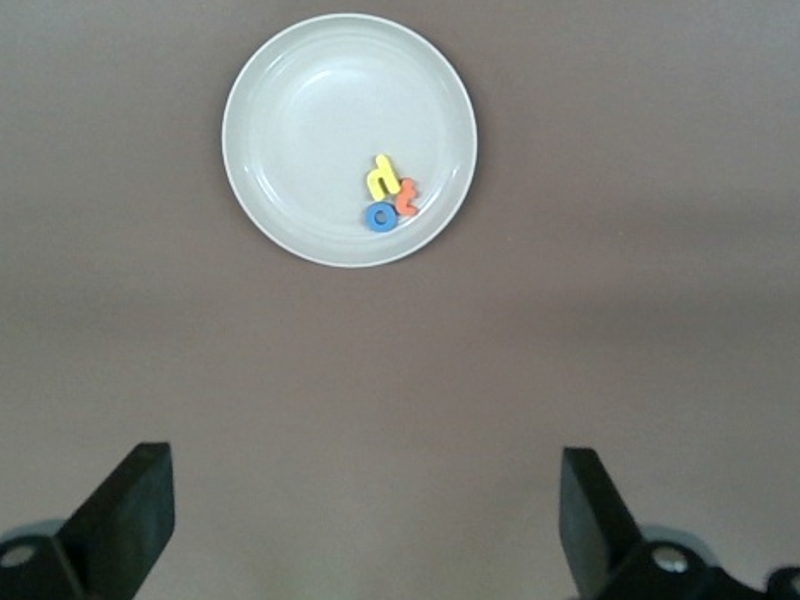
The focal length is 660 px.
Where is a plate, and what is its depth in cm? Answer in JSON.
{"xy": [341, 91], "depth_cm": 52.4}
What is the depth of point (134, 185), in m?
0.547
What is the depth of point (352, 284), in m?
0.566
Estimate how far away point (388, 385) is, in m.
0.588
